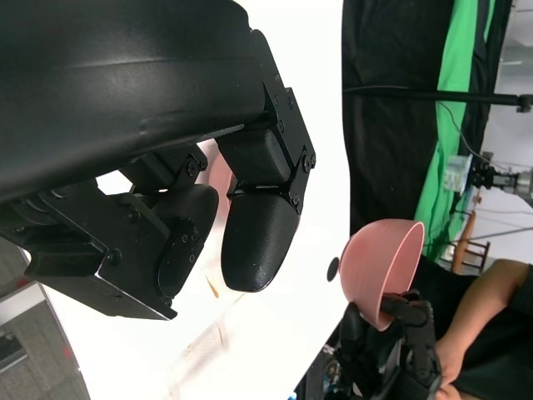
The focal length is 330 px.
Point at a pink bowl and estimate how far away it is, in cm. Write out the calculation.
Pixel: (380, 257)
Edges: (360, 310), (396, 219)
Size in pixels = sqrt((396 - 360)^2 + (310 - 219)^2) = 98 px
Real size: about 9.5 cm
Depth = focal length * real size / size in pixels = 330 * 9.5 / 98 = 32.0 cm
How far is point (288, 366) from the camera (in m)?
0.666
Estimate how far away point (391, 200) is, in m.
1.028
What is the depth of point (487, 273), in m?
0.861
